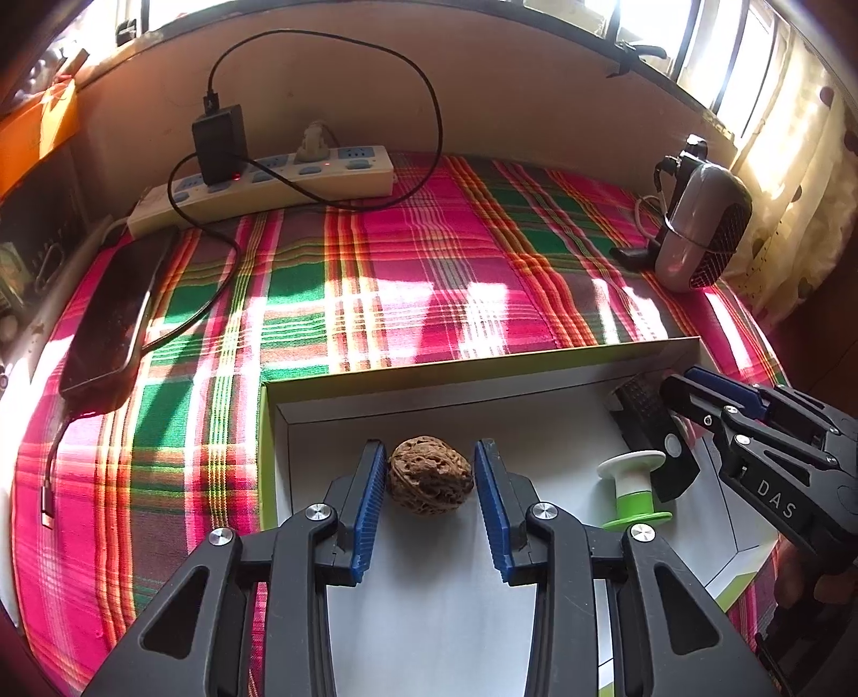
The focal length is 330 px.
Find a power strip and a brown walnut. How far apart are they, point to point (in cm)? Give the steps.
Power strip: at (258, 183), depth ≈ 21.7 cm
Brown walnut: at (430, 475), depth ≈ 10.3 cm
Gap across the image ≈ 23.4 cm
Depth gap = 21.7 - 10.3 = 11.4 cm
Total distance = sqrt(gap across the image^2 + depth gap^2) = sqrt(23.4^2 + 11.4^2) = 26.0 cm
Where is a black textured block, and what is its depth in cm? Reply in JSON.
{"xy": [652, 429], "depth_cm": 13.0}
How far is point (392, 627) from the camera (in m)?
0.094
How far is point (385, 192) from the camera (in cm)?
25.2
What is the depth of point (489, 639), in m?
0.094
